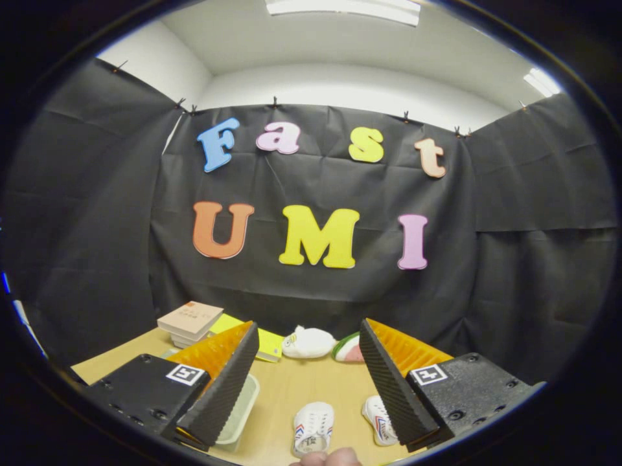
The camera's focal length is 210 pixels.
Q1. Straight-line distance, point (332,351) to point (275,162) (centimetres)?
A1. 95.6

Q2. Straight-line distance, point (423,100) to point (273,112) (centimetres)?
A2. 96.3

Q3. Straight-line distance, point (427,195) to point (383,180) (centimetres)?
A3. 24.2

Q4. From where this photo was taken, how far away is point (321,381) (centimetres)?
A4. 46.4

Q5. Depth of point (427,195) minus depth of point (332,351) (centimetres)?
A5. 24.0

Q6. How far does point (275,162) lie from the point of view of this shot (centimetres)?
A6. 91.7

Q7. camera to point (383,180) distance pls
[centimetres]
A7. 90.5

